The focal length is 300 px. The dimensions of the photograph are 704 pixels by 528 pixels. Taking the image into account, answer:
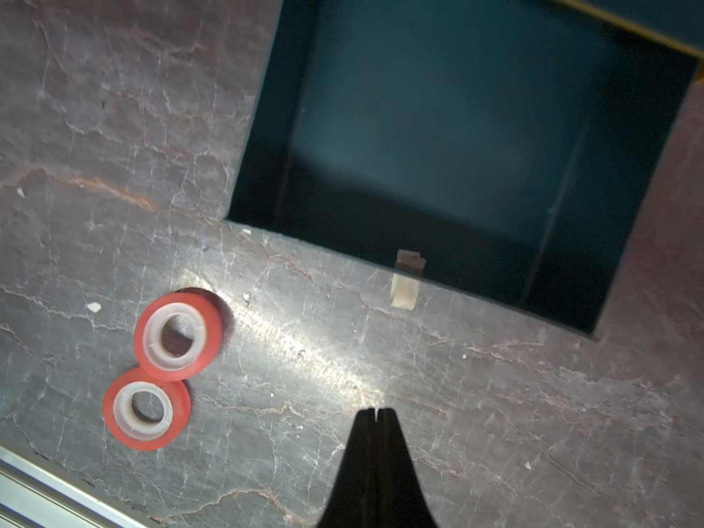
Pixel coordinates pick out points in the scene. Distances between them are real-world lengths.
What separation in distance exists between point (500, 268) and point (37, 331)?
31.6 cm

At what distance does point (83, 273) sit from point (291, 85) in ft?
0.592

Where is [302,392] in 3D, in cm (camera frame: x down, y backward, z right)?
(8.5, -21.5, -3.4)

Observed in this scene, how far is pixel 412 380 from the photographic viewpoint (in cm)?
21.0

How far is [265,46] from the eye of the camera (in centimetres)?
18.6

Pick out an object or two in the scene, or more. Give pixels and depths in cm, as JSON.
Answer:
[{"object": "table", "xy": [483, 411], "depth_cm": 21.1}]

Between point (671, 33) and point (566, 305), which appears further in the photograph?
point (566, 305)

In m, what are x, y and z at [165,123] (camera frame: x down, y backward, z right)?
(-0.083, -0.195, -0.117)

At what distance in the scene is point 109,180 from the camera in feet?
0.662

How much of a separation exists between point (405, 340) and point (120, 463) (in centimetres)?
22.1

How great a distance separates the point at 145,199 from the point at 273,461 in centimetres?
19.1

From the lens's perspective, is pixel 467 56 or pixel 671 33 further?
pixel 467 56

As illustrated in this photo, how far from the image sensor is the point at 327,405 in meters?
0.216

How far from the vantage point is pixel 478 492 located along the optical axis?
0.720 feet

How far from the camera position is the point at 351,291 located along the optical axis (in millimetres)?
204

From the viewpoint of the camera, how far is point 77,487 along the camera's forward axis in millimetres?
233

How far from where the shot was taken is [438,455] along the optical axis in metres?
0.217

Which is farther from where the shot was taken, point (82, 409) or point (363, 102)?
point (82, 409)
